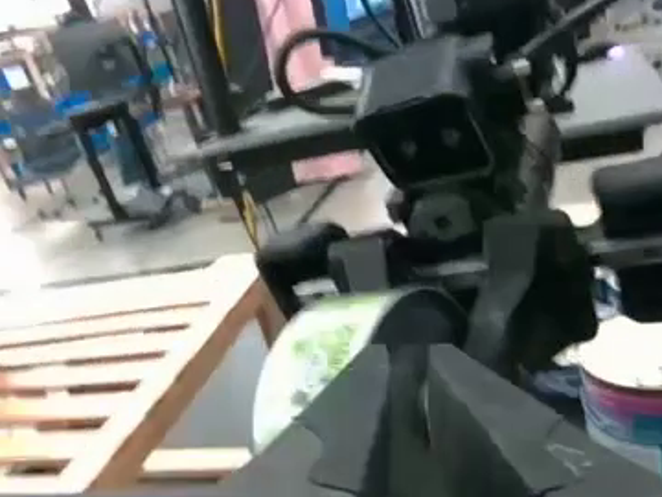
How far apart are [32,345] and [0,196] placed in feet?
18.262

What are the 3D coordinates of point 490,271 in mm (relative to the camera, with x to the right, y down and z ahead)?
(54, 8, 201)

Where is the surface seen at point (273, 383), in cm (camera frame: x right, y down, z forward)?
(-1.5, 3.5, 15.2)

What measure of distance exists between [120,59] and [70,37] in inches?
12.76

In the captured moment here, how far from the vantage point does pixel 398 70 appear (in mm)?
227

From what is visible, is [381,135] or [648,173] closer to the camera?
[648,173]

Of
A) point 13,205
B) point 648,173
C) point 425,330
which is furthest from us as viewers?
point 13,205

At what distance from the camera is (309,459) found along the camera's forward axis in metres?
0.064

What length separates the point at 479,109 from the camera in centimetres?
21.7

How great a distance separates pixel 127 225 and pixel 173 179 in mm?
519

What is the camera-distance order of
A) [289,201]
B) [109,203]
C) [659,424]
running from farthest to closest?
[109,203]
[289,201]
[659,424]

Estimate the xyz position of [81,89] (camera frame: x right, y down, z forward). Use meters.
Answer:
(-1.679, -1.073, 4.106)

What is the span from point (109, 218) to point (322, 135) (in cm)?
410.7

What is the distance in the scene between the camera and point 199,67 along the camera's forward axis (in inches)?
42.09

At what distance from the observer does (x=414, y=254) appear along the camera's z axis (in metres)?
0.245

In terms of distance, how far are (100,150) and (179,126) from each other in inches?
27.13

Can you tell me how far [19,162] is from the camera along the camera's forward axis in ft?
16.054

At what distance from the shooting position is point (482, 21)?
0.855ft

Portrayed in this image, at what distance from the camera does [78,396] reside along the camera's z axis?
1.001 feet

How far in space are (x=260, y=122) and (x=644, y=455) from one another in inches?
36.60

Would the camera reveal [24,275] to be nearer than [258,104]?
No

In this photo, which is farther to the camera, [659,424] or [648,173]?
[659,424]

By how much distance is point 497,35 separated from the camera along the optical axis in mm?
263
